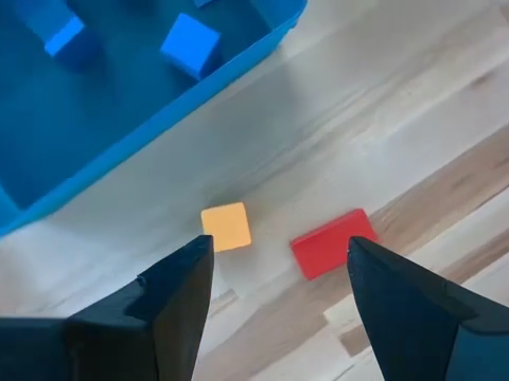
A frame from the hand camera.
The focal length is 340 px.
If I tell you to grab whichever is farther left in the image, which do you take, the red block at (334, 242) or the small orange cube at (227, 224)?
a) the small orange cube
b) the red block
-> a
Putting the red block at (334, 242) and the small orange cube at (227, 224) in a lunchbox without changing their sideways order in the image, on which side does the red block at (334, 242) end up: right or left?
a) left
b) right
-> b
